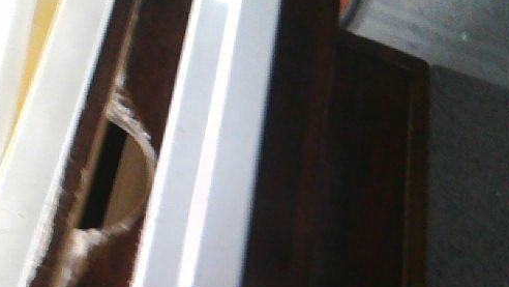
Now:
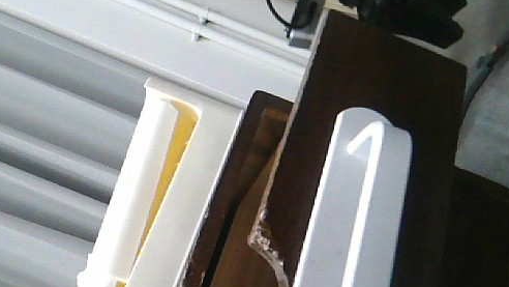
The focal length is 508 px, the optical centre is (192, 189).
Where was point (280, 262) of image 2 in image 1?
[146, 135]
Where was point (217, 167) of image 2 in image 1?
[92, 49]
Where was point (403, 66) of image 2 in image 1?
out of view
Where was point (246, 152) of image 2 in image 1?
[124, 30]
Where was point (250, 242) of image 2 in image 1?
[108, 114]
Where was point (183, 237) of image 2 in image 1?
[58, 133]
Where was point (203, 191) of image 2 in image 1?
[77, 78]
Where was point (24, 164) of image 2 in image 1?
out of view
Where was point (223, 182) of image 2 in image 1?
[100, 66]
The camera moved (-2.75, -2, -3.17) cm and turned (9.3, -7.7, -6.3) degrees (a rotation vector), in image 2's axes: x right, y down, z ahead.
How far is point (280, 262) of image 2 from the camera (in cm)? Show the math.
Match in image 1: (146, 135)
Lens distortion: small
Without the rotation = (146, 135) rotated by (-9.3, 7.7, 6.3) degrees = (216, 217)
Shift in x = 216 - 280 = -64 px
Pixels from centre = 216 - 192 = 24 px
Depth = (focal length * move right - pixels from centre * move ahead) / shift = (508 * (-2.75) - 24 * (-3.17)) / (-64) = (-1397 - (-76.08)) / (-64) = -1320.92 / (-64) = 20.6 cm
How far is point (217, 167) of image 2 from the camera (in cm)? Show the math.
Match in image 1: (92, 49)
Lens distortion: small
Without the rotation = (92, 49) rotated by (-9.3, 7.7, 6.3) degrees = (174, 130)
Shift in x = 174 - 217 = -43 px
Pixels from centre = 174 - 192 = -18 px
Depth = (focal length * move right - pixels from centre * move ahead) / shift = (508 * (-2.75) - (-18) * (-3.17)) / (-43) = (-1397 - 57.06) / (-43) = -1454.06 / (-43) = 33.8 cm
